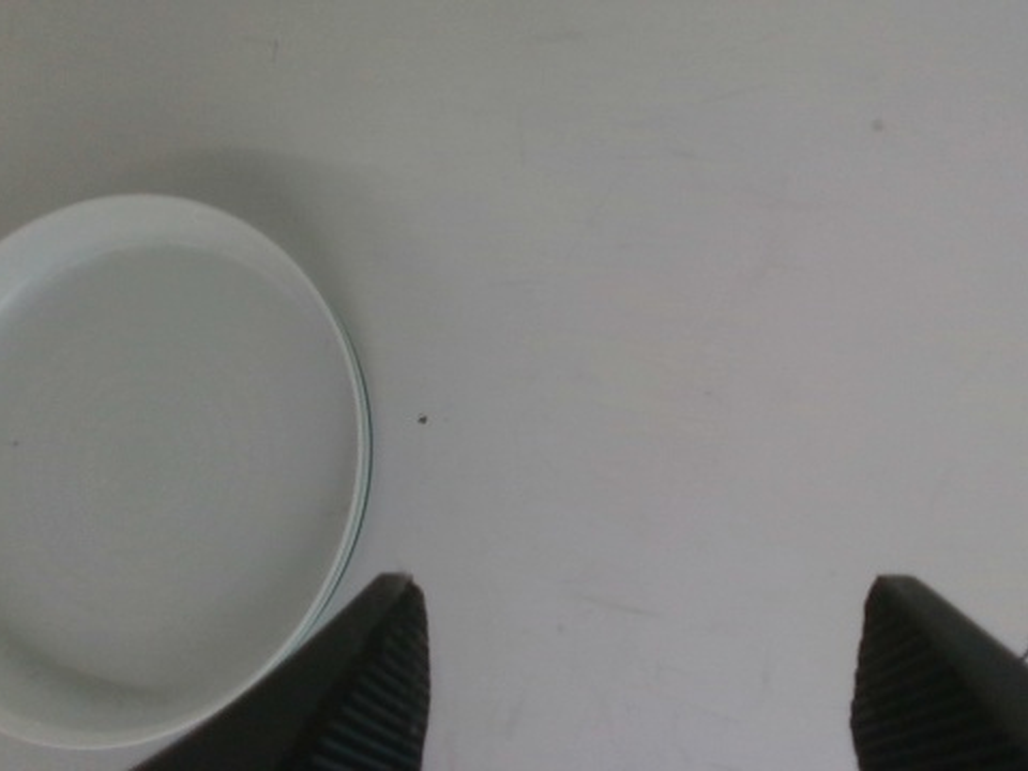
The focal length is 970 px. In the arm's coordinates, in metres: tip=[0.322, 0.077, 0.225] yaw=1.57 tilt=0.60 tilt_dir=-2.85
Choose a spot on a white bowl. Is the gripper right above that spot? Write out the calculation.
White bowl: at (135, 403)
Spot straight below the gripper: (737, 615)
Offset right in the image ≈ -0.227 m
Offset up in the image ≈ 0.078 m
Image right, in the arm's axes = (cos(yaw), sin(yaw)) = (cos(1.57), sin(1.57)) = (0.001, 1.000)
Image up, in the arm's axes = (-sin(yaw), cos(yaw)) = (-1.000, 0.001)
Move = offset right · image right + offset up · image up = -0.227 · (0.001, 1.000) + 0.078 · (-1.000, 0.001) = (-0.078, -0.227) m
Goal = tip + move = (0.322, 0.077) + (-0.078, -0.227) = (0.244, -0.150) m
Distance to move = √((-0.078)² + (-0.227)²) = 0.240 m
Lined up (within 0.02 m)? 0.240 ≥ 0.02, so no
